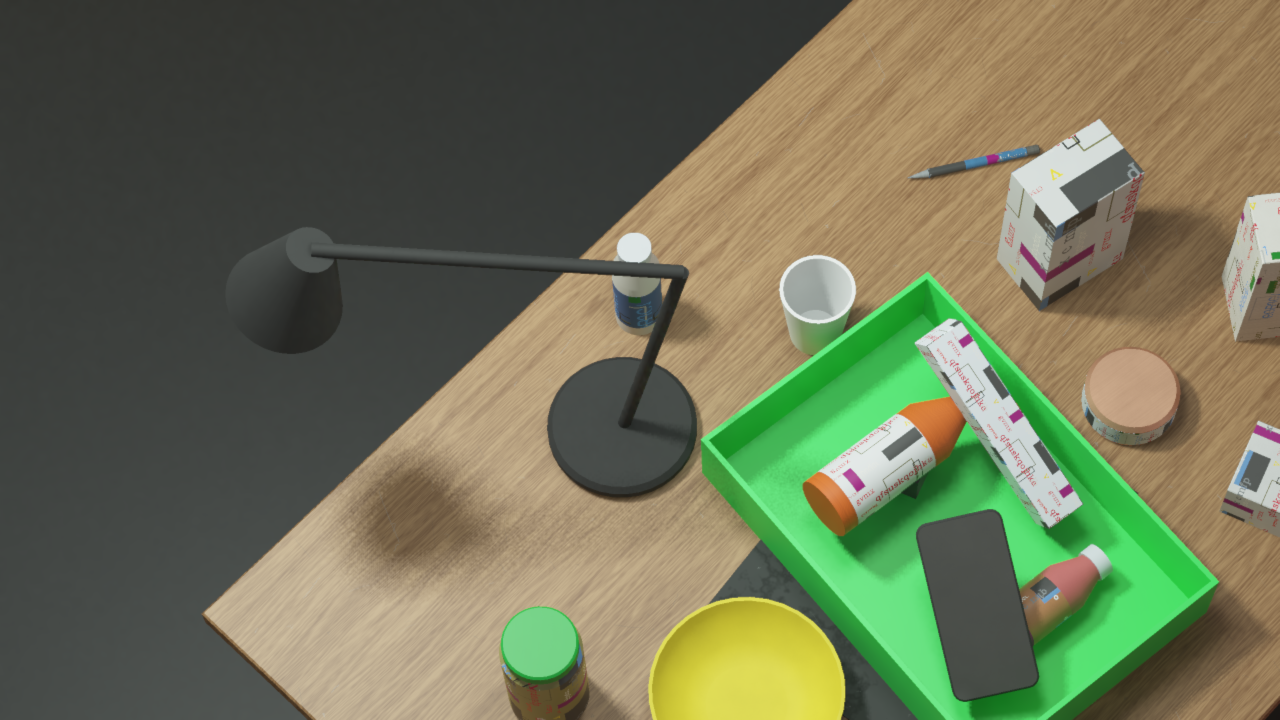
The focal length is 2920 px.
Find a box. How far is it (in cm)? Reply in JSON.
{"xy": [999, 423], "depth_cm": 251.3}
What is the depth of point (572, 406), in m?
2.63
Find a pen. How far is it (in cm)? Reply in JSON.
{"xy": [978, 162], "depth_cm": 273.4}
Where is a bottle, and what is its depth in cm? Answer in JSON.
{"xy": [636, 292], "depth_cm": 259.9}
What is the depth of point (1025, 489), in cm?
252.0
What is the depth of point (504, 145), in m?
3.68
